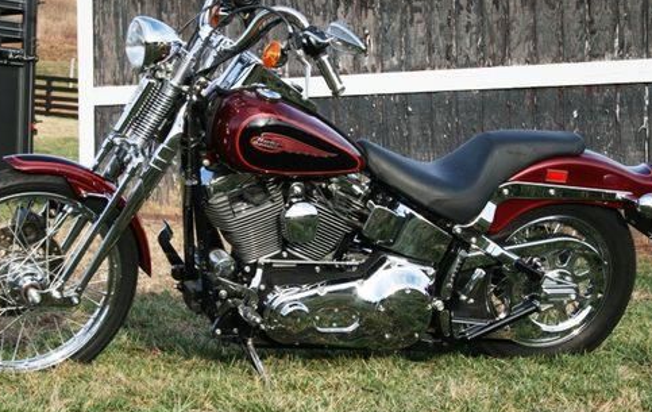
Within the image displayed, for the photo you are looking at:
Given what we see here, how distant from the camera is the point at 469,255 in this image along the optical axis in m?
4.43

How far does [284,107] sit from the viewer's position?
13.4ft

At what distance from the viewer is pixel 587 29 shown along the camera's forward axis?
8964mm

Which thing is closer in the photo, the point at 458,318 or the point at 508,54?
the point at 458,318

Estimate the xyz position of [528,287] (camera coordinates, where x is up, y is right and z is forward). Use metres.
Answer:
(-0.33, 0.83, 4.58)

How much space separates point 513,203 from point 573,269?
0.40 meters

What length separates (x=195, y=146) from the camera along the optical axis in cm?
414

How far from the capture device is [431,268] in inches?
173

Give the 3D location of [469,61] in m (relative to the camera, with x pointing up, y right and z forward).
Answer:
(1.21, 1.19, 9.28)

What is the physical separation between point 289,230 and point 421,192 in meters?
0.55

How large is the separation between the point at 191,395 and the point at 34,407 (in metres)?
0.56

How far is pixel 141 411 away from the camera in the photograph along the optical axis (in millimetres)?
3696

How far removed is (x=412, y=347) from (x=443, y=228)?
546mm

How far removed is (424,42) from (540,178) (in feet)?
16.8

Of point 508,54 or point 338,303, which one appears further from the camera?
point 508,54

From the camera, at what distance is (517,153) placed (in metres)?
4.48

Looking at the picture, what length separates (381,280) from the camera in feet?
14.0

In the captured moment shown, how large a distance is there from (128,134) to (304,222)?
0.75m

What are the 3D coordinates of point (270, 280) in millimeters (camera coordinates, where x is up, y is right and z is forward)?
(-281, -210, 4198)

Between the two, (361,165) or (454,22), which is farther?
(454,22)

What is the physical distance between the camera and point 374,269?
4.30m
